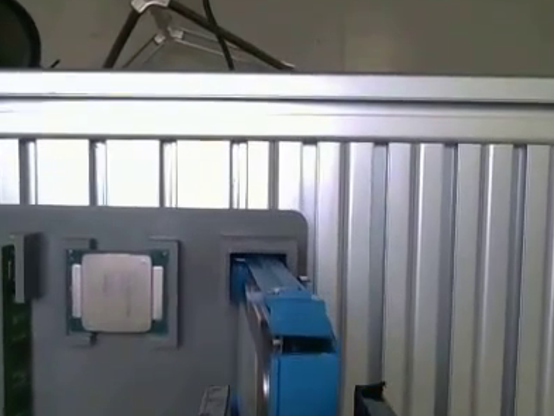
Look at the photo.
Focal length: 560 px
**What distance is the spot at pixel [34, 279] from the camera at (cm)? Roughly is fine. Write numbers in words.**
Twenty-nine centimetres

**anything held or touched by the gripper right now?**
can't tell from this view

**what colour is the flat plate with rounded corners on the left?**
dark grey

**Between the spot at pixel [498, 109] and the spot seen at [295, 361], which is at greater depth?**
The spot at pixel [498, 109]

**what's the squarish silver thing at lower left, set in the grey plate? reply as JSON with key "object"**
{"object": "computer processor chip"}

